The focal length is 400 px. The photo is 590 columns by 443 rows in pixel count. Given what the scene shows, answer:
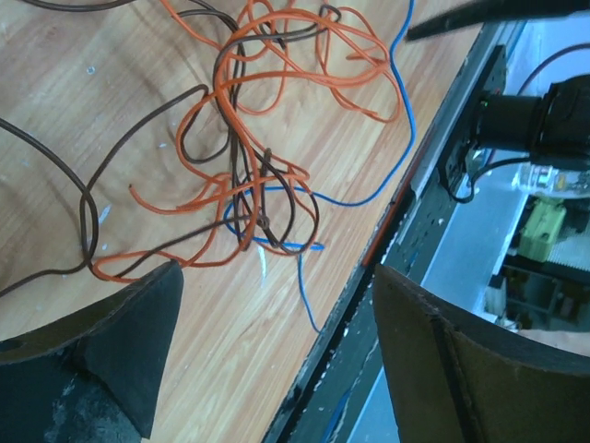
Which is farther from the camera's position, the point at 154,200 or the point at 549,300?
the point at 549,300

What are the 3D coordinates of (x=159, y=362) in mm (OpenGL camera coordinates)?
(-42, -44, -121)

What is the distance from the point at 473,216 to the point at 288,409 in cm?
42.3

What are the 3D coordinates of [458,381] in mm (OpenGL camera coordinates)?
(33, -32, -81)

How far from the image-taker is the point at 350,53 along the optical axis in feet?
0.862

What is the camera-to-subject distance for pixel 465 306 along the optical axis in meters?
0.710

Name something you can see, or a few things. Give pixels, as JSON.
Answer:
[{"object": "brown wire", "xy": [19, 137]}]

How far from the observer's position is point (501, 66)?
51.2 cm

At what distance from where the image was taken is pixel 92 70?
0.140 m

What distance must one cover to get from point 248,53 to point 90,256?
11.9cm

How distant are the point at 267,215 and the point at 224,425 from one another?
0.454 feet

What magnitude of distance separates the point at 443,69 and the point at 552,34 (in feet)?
1.394

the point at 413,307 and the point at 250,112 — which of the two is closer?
the point at 413,307

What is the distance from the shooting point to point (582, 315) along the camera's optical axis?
159.58 inches

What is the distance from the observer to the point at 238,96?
7.72 inches

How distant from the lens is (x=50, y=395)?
61mm

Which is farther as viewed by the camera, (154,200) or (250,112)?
(250,112)

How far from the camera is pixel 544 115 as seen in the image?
0.420 m
